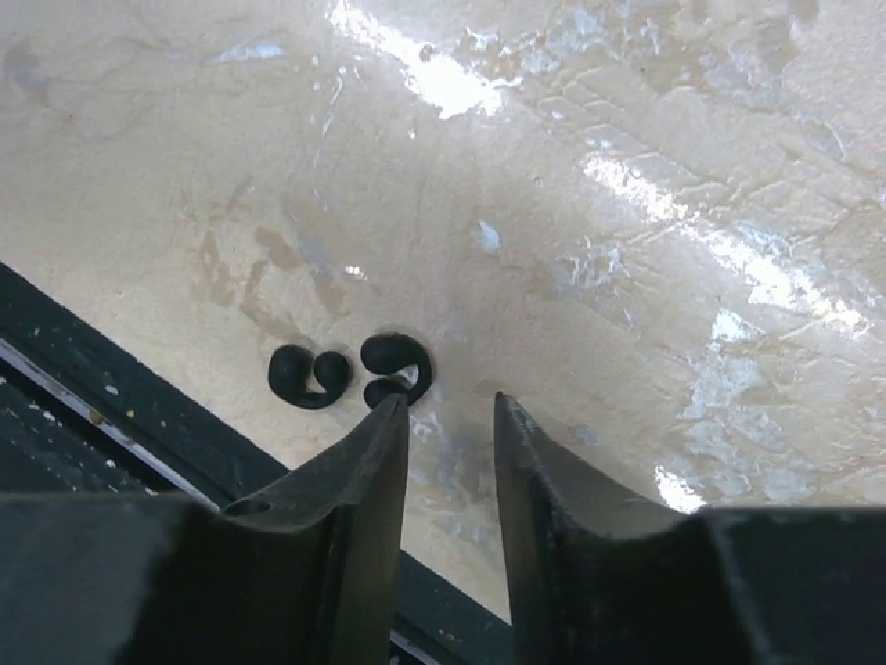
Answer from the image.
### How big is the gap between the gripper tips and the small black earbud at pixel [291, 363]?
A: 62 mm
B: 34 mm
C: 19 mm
A

